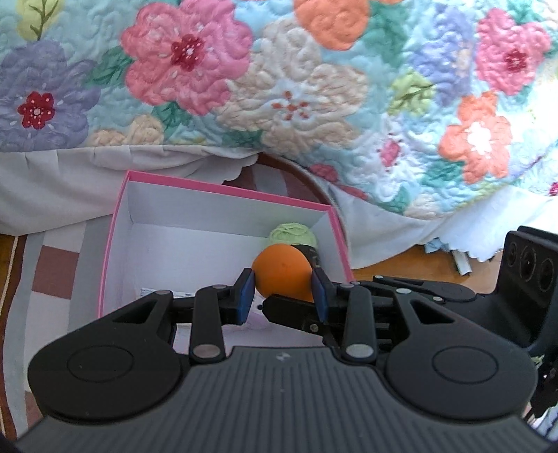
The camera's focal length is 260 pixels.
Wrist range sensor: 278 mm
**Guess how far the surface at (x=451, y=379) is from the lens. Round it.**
4 cm

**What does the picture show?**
A black robot gripper holds a round orange object over an open white box with a pink rim, beside a floral quilt.

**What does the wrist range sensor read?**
278 mm

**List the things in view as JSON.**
["floral quilt", "white box with pink rim", "round orange object", "green object", "black gripper", "striped cloth", "white sheet"]

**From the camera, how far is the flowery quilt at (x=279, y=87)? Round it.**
24 cm

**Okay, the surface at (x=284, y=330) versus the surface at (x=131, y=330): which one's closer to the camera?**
the surface at (x=131, y=330)

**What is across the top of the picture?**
A floral quilt

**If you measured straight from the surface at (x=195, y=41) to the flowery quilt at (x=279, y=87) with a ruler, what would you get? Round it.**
11 cm

